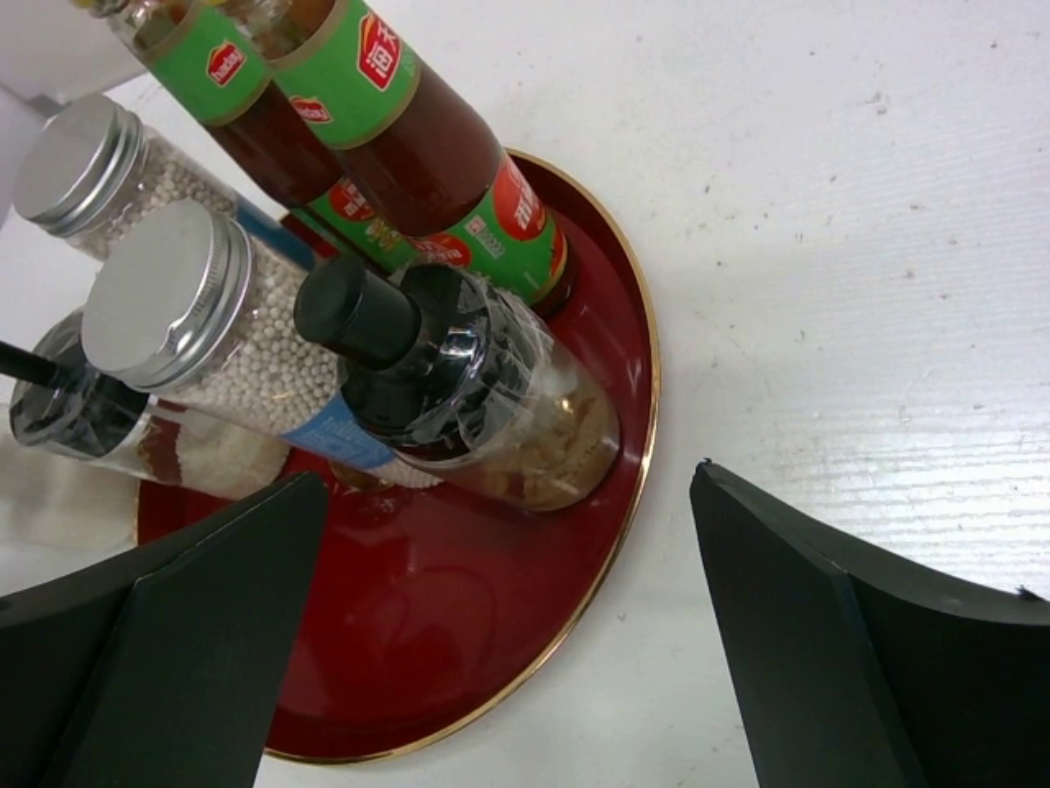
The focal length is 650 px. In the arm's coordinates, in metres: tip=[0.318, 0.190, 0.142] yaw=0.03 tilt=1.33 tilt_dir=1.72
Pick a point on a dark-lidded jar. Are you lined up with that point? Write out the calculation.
Dark-lidded jar: at (443, 386)
Going straight down, the gripper lands at: (658, 567)
Offset right in the picture ≈ -0.024 m
Offset up in the picture ≈ 0.033 m
Picture right, in the arm's axes = (cos(yaw), sin(yaw)) = (cos(0.03), sin(0.03)) = (1.000, 0.030)
Picture up, in the arm's axes = (-sin(yaw), cos(yaw)) = (-0.030, 1.000)
Move = offset right × picture right + offset up × picture up = -0.024 × (1.000, 0.030) + 0.033 × (-0.030, 1.000) = (-0.025, 0.032) m
Target = tip + move = (0.318, 0.190) + (-0.025, 0.032) = (0.293, 0.222) m
Length of the move = √((-0.025)² + 0.032²) = 0.041 m
Lined up (within 0.02 m)? 0.041 ≥ 0.02, so no
